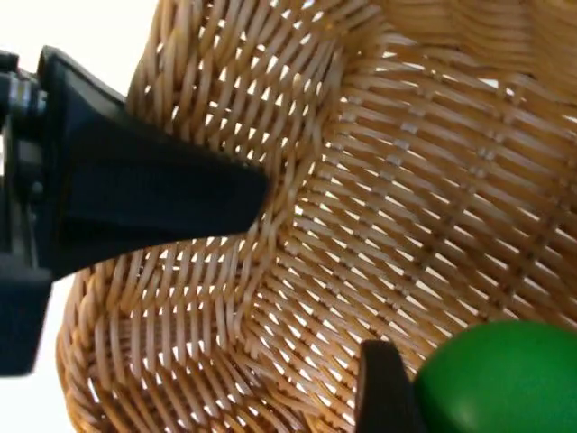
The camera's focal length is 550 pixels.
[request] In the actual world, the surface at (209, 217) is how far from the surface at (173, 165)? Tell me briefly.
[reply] Best guess: 2.0 cm.
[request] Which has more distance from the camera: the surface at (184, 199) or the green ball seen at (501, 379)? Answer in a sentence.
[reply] The more distant is the surface at (184, 199).
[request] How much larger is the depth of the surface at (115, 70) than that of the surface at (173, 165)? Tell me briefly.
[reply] Around 19.2 cm, I think.
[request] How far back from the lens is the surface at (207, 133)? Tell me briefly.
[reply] 17.4 cm from the camera.
